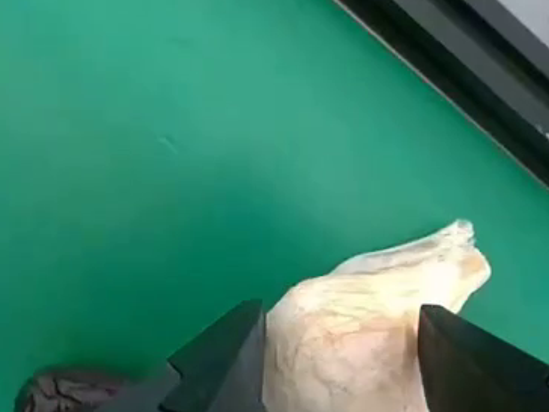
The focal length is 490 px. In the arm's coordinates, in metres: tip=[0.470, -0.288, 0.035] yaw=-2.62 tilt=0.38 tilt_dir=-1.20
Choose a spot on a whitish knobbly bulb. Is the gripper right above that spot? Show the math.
Whitish knobbly bulb: at (361, 338)
Going straight down, the gripper lands at: (345, 316)
Gap right in the image ~ 0.003 m
Gap up in the image ~ -0.004 m
Image right, in the arm's axes = (cos(yaw), sin(yaw)) = (cos(-2.62), sin(-2.62)) = (-0.867, -0.498)
Image up, in the arm's axes = (-sin(yaw), cos(yaw)) = (0.498, -0.867)
Move = gap right * image right + gap up * image up = 0.003 * (-0.867, -0.498) + (-0.004) * (0.498, -0.867) = (-0.005, 0.002) m
Goal = tip + move = (0.470, -0.288) + (-0.005, 0.002) = (0.465, -0.286) m
Distance to move = sqrt((-0.005)**2 + 0.002**2) = 0.005 m
Lined up (within 0.02 m)? 0.005 < 0.02, so yes
